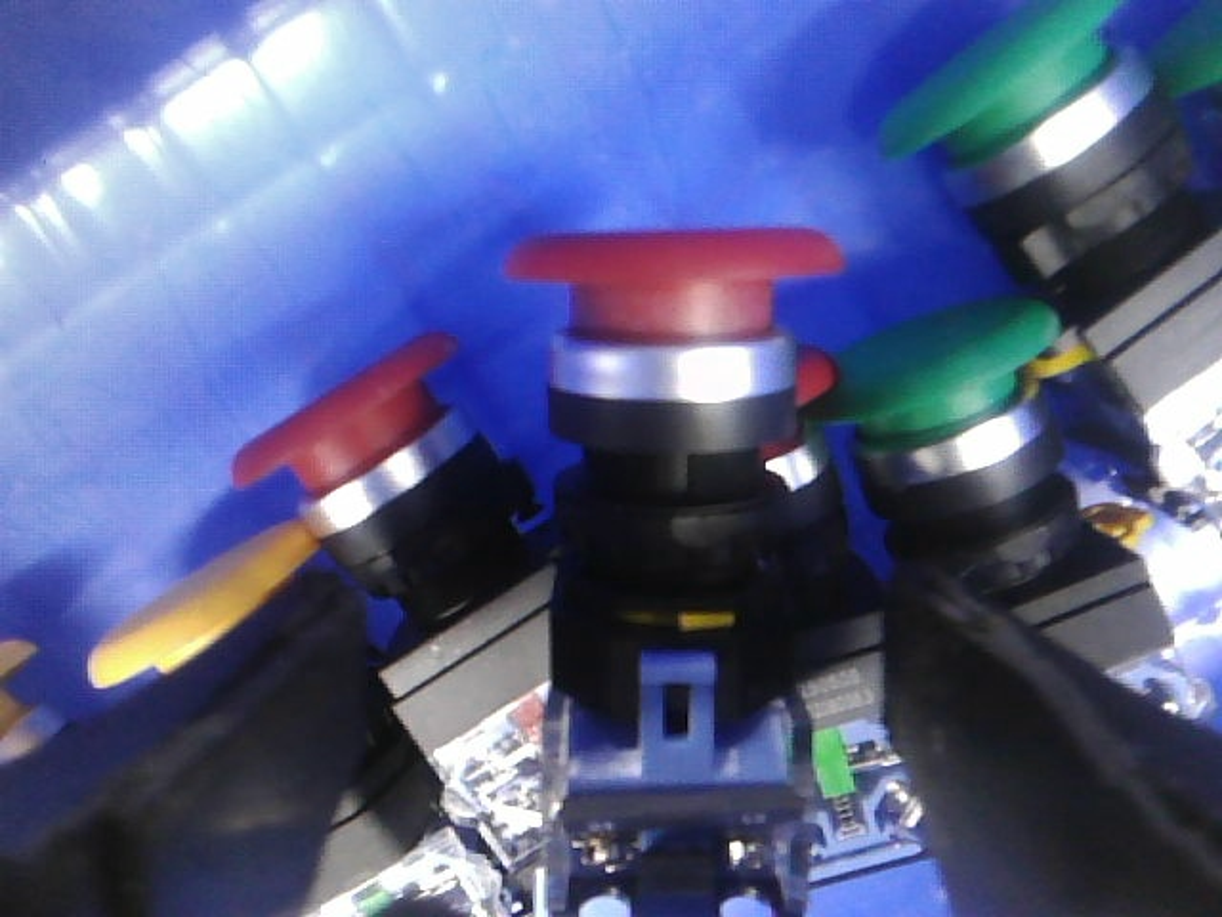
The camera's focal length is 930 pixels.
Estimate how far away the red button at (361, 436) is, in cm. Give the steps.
Physical size ≈ 1.2 cm
Opposite edges: (332, 390), (377, 462)
Size in pixels = √((377 - 332)² + (462 - 390)²) = 85 px
Distance = focal length × physical size / size in pixels = 930 × 1.2 / 85 = 13.1 cm
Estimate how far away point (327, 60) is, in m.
0.153
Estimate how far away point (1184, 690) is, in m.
0.139
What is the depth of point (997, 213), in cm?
13.4
